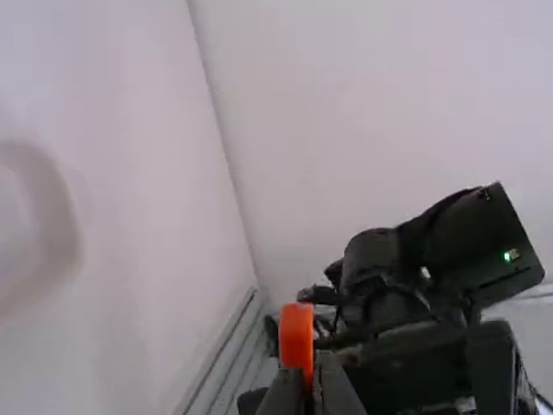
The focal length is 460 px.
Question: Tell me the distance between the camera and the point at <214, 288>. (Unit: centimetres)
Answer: 84.0

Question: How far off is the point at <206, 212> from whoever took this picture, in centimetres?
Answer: 86.8

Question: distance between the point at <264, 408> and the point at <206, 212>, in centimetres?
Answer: 80.8

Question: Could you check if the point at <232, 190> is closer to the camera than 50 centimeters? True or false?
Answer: false

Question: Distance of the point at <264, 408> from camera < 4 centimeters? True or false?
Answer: false

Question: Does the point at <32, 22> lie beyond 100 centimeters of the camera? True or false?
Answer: false

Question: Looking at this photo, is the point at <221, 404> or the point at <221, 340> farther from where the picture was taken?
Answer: point at <221, 340>

